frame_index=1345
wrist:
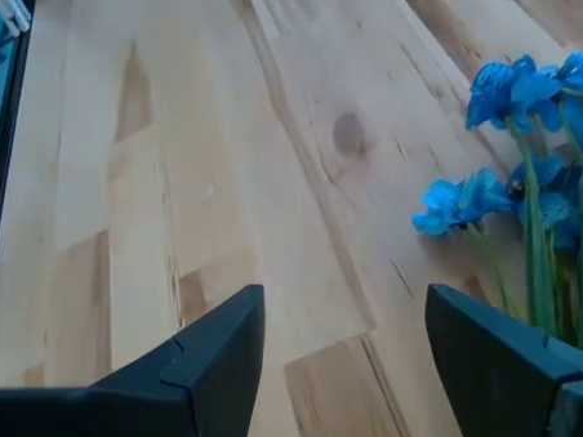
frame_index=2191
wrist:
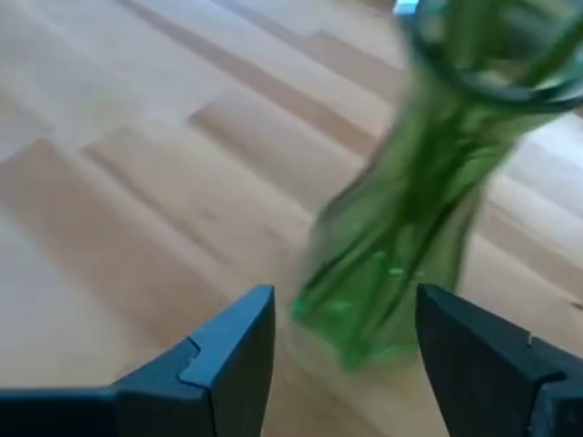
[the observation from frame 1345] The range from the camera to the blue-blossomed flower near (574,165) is 0.147 m.
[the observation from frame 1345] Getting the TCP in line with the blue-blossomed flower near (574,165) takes 0.082 m to the right and 0.026 m up.
